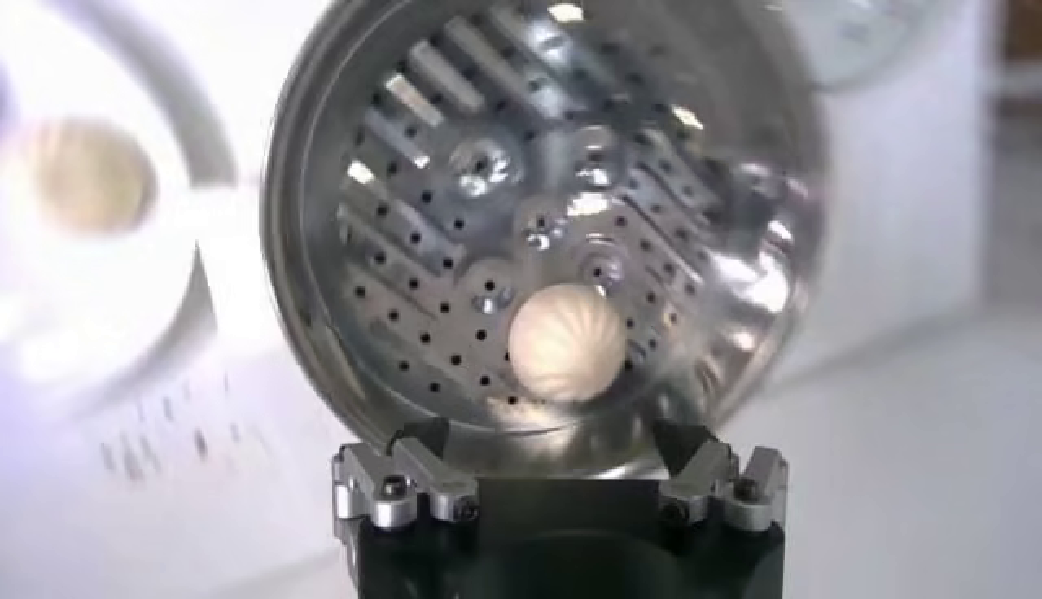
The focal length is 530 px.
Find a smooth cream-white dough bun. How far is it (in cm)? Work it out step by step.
Pixel: (565, 342)
Endpoints: (508, 343), (626, 343)
Size in the image = 626 - 508 = 118 px
Physical size ≈ 7.6 cm
Distance = focal length * physical size / size in the image = 530 * 7.6 / 118 = 34.1 cm
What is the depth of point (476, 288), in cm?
35.2
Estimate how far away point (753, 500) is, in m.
0.146
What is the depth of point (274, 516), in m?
0.471
